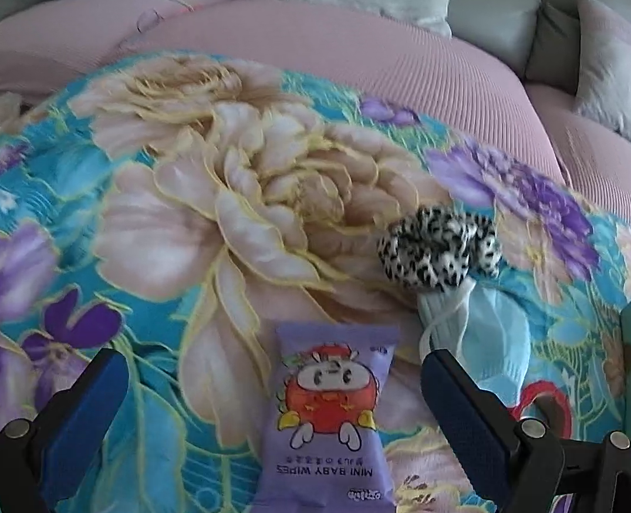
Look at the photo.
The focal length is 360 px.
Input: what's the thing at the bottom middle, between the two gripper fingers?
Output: it's a purple pack of mini baby wipes.
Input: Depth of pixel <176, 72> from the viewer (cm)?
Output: About 34.4 cm
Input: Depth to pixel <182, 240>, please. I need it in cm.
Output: About 20.9 cm
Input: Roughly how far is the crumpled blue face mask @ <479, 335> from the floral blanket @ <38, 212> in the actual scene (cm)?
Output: About 28.9 cm
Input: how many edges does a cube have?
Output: a cube has twelve edges.
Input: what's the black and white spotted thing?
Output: a scrunchie
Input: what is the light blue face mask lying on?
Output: the face mask is lying on the floral fabric.
